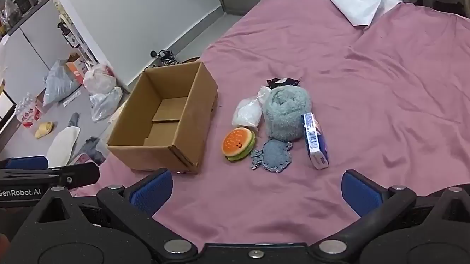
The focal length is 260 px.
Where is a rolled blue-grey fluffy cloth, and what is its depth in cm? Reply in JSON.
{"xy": [286, 111], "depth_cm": 39.6}
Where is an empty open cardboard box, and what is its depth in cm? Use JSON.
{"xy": [164, 118], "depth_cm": 54.7}
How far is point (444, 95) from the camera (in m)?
0.382
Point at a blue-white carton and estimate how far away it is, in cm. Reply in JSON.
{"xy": [315, 139], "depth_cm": 35.4}
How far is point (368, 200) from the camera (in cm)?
9.9
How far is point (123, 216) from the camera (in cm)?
6.5
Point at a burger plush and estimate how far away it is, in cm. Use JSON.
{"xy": [239, 144], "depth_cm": 43.1}
